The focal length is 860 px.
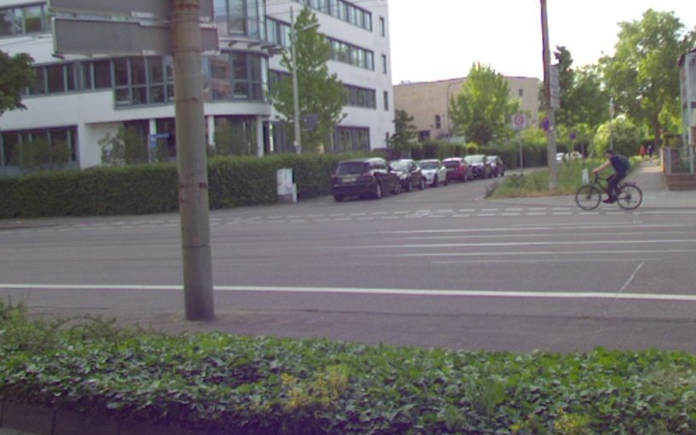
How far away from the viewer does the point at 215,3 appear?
9.91 metres

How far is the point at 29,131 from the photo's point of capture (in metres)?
43.8

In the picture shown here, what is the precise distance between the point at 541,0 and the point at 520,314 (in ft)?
74.4

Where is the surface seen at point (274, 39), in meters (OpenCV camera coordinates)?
(-4.46, -10.65, 52.33)

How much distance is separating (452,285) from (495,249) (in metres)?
3.79

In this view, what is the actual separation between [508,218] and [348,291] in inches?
481

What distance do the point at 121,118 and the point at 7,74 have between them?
9095mm

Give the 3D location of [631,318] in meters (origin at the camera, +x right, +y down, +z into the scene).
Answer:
(2.90, 1.00, 8.75)

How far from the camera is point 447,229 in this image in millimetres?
20338

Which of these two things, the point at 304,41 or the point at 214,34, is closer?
the point at 214,34

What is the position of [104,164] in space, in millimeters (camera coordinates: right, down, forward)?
(-10724, -2304, 38046)

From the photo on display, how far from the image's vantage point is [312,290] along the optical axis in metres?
12.0

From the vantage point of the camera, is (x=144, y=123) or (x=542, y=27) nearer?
(x=542, y=27)

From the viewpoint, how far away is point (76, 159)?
4379cm

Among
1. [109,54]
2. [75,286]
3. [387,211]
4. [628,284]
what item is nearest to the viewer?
[109,54]

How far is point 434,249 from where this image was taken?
52.4 feet

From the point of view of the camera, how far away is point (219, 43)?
388 inches

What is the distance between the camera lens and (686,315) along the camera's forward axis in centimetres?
901

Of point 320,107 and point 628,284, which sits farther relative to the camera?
point 320,107

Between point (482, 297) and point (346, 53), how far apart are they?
180ft

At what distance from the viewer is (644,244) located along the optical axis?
14704 mm

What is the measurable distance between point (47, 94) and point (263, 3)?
11800 millimetres

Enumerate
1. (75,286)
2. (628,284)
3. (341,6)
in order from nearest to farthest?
(628,284) < (75,286) < (341,6)
